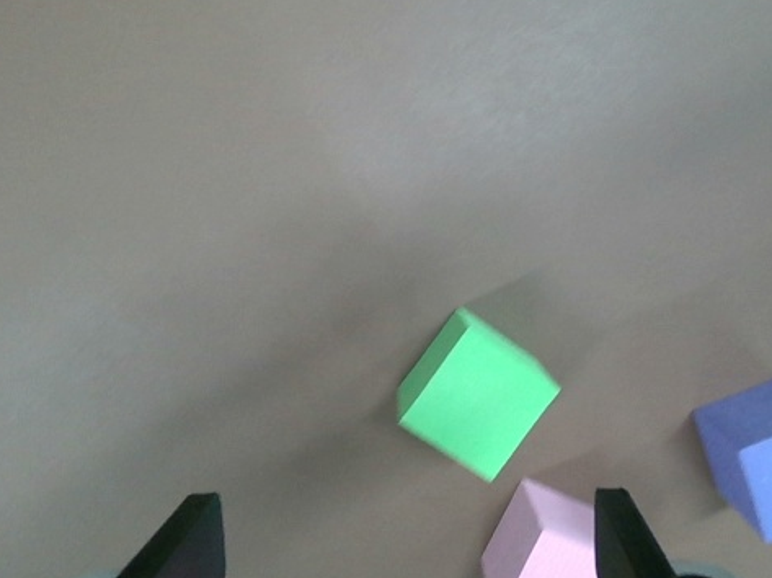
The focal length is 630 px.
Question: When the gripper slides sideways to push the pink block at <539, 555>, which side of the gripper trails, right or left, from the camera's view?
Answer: left

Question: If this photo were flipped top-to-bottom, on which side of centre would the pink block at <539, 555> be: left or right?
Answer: right

